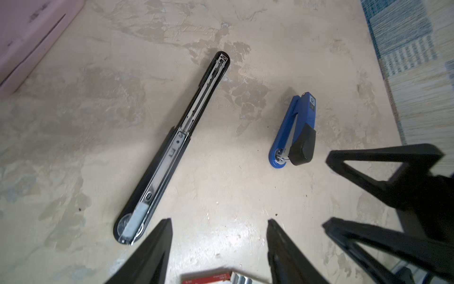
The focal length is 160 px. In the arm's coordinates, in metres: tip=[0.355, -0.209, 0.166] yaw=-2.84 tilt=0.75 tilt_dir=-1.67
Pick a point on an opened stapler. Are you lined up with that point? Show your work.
Opened stapler: pixel (172, 152)
Spot straight below the gripper: (180, 197)
Offset right in the picture ≈ -0.018 m
Offset up in the picture ≈ 0.058 m
Picture right, in the arm's axes = (cos(yaw), sin(yaw)) = (cos(-2.84), sin(-2.84)) = (-0.955, -0.297)
Picture up, in the arm's axes = (-sin(yaw), cos(yaw)) = (0.297, -0.955)
Move = offset right * picture right + offset up * picture up = -0.018 * (-0.955, -0.297) + 0.058 * (0.297, -0.955) = (0.034, -0.050) m
New position = tip + move = (0.355, -0.209) + (0.034, -0.050) = (0.389, -0.259) m
Distance to move = sqrt(0.034^2 + (-0.050)^2) = 0.060 m
Lined up (within 0.02 m)? 0.060 >= 0.02, so no
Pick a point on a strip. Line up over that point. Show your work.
Strip: pixel (137, 220)
Spot straight below the gripper: (180, 197)
Offset right in the picture ≈ -0.053 m
Offset up in the picture ≈ -0.020 m
Picture right, in the arm's axes = (cos(yaw), sin(yaw)) = (cos(-2.84), sin(-2.84)) = (-0.955, -0.297)
Picture up, in the arm's axes = (-sin(yaw), cos(yaw)) = (0.297, -0.955)
Move = offset right * picture right + offset up * picture up = -0.053 * (-0.955, -0.297) + (-0.020) * (0.297, -0.955) = (0.045, 0.035) m
New position = tip + move = (0.355, -0.209) + (0.045, 0.035) = (0.400, -0.174) m
Distance to move = sqrt(0.045^2 + 0.035^2) = 0.057 m
Lined up already (within 0.02 m)? 0.057 >= 0.02, so no
